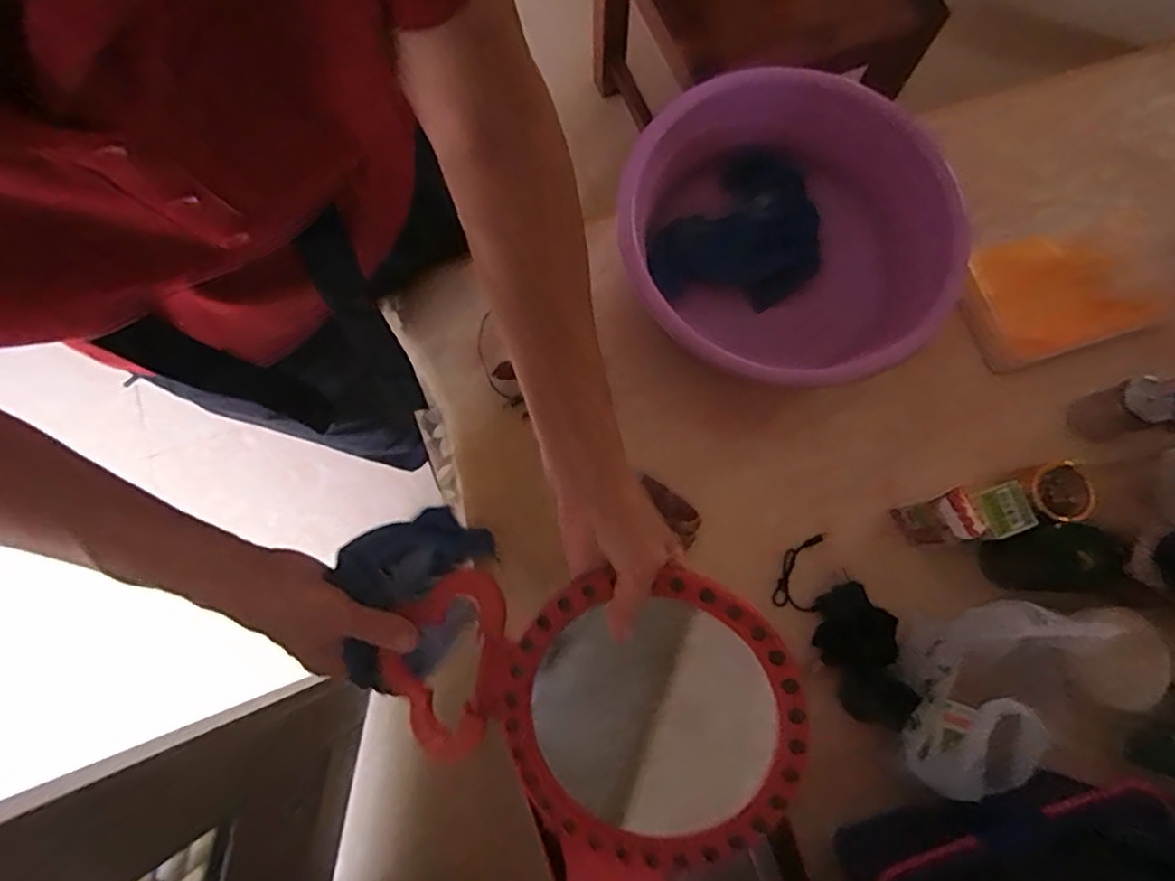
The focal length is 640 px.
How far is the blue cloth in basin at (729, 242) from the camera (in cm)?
73.2
